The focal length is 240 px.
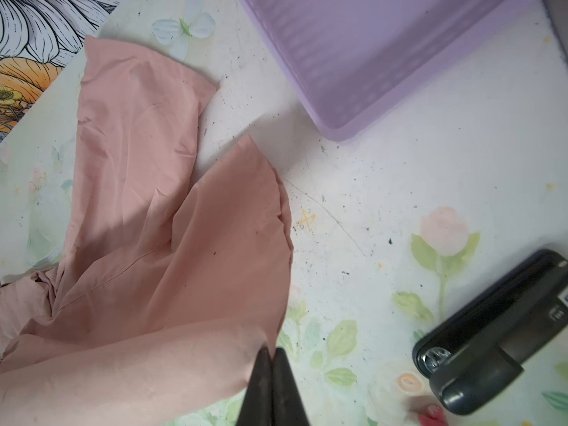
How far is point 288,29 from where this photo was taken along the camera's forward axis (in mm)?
297

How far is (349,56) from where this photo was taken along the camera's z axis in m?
0.273

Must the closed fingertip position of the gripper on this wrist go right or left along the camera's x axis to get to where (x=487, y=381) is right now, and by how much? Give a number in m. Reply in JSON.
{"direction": "right", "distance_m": 0.166}

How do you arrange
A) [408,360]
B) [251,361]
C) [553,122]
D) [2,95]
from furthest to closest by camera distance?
1. [2,95]
2. [408,360]
3. [553,122]
4. [251,361]

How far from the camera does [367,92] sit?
0.881ft

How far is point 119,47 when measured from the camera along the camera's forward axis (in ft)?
1.237

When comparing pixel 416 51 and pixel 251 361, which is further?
pixel 416 51

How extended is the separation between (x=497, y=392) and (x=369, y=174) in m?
0.203

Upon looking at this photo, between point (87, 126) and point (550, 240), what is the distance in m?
0.609

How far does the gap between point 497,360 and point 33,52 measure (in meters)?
0.768

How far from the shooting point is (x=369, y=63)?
26.7 centimetres

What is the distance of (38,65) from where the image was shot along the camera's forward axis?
1.475ft

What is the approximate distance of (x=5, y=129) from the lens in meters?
0.545

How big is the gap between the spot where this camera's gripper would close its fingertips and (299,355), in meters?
0.247

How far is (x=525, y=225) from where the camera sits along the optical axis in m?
0.228

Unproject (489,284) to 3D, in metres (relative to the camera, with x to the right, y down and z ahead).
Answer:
(0.196, 0.065, 0.237)

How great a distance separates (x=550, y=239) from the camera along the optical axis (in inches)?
8.75

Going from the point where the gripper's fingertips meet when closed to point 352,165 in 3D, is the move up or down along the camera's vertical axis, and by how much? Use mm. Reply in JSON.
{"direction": "up", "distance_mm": 104}

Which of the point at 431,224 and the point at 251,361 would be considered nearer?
the point at 251,361

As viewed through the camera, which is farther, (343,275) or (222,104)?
(222,104)

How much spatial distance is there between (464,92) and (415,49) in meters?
0.062

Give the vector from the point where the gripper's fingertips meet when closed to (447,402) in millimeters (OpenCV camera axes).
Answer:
(141, 92, 107)

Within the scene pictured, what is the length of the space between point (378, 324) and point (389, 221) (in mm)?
110

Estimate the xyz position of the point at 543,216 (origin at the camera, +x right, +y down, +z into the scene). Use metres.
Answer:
(0.228, 0.003, 0.224)

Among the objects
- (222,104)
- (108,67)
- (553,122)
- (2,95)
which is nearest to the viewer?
(553,122)

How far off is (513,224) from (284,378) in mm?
265

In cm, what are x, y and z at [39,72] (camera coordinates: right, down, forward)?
(-48.8, -26.1, 46.3)
